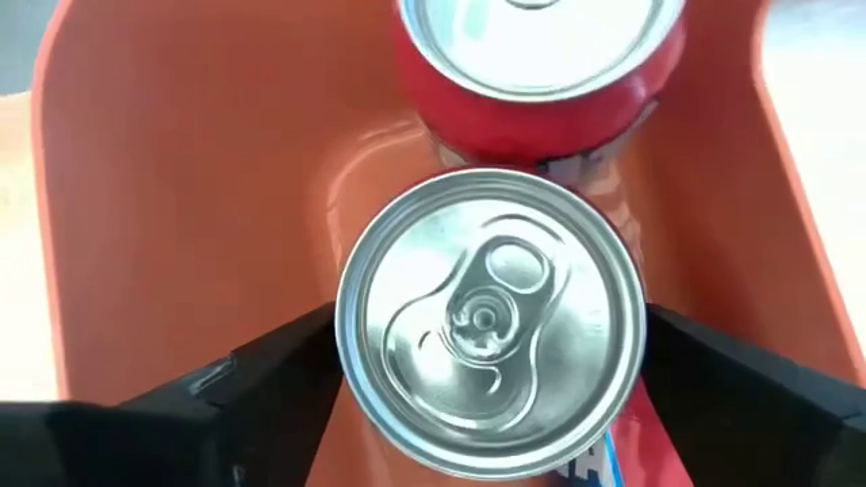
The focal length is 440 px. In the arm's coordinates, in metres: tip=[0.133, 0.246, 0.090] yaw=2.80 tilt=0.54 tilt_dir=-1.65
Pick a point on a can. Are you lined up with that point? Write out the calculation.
Can: at (491, 318)
Going straight down, the gripper lands at: (477, 324)
Offset right in the picture ~ 0.005 m
Offset up in the picture ~ 0.002 m
Picture right, in the arm's axes = (cos(yaw), sin(yaw)) = (cos(2.80), sin(2.80)) = (-0.942, 0.335)
Picture up, in the arm's axes = (-sin(yaw), cos(yaw)) = (-0.335, -0.942)
Move = offset right * picture right + offset up * picture up = 0.005 * (-0.942, 0.335) + 0.002 * (-0.335, -0.942) = (-0.005, 0.000) m
Target = tip + move = (0.133, 0.246) + (-0.005, 0.000) = (0.128, 0.246) m
Distance to move = sqrt((-0.005)**2 + 0.000**2) = 0.005 m
Lined up (within 0.02 m)? 0.005 < 0.02, so yes
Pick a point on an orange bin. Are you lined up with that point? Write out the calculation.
Orange bin: at (181, 122)
Going straight down, the gripper lands at: (477, 324)
Offset right in the picture ~ -0.092 m
Offset up in the picture ~ 0.064 m
Picture right, in the arm's axes = (cos(yaw), sin(yaw)) = (cos(2.80), sin(2.80)) = (-0.942, 0.335)
Picture up, in the arm's axes = (-sin(yaw), cos(yaw)) = (-0.335, -0.942)
Move = offset right * picture right + offset up * picture up = -0.092 * (-0.942, 0.335) + 0.064 * (-0.335, -0.942) = (0.065, -0.091) m
Target = tip + move = (0.133, 0.246) + (0.065, -0.091) = (0.198, 0.155) m
Distance to move = sqrt(0.065**2 + (-0.091)**2) = 0.112 m
Lined up (within 0.02 m)? 0.112 >= 0.02, so no
